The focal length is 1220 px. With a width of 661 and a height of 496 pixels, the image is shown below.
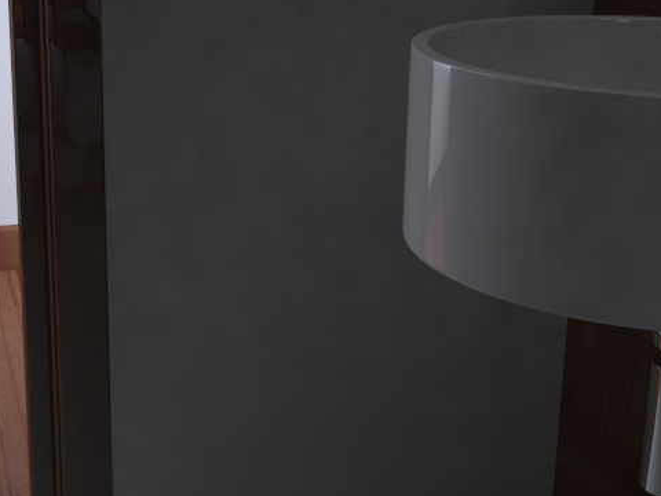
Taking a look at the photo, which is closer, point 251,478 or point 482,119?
point 482,119

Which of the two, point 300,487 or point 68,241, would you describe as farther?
point 300,487

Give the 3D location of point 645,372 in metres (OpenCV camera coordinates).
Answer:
(0.37, 0.15, 1.47)

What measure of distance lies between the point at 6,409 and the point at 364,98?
1142 millimetres

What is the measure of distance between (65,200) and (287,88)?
0.29 meters

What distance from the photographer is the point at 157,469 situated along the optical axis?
1.51 metres

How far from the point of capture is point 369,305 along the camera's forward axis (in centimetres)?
154

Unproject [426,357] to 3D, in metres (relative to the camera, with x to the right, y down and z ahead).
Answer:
(0.12, 0.14, 1.59)

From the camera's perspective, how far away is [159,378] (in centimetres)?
148

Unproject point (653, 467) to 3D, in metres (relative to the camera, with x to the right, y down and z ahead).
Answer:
(0.29, 0.20, 1.13)

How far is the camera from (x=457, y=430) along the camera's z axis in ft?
5.37

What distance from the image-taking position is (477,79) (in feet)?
2.94

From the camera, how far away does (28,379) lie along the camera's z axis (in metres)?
1.51

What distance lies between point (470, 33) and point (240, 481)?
69cm

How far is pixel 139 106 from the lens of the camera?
1.36m

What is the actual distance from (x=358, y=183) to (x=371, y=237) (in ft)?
0.24

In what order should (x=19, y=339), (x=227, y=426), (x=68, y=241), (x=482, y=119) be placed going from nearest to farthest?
(x=482, y=119) < (x=68, y=241) < (x=227, y=426) < (x=19, y=339)

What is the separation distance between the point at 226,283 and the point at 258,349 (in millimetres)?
99

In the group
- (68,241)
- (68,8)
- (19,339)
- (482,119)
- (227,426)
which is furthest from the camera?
(19,339)

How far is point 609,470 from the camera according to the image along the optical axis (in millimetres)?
1568

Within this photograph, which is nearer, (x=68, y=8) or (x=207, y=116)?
(x=68, y=8)

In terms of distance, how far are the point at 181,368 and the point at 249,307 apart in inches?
4.4

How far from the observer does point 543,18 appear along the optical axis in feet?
3.88
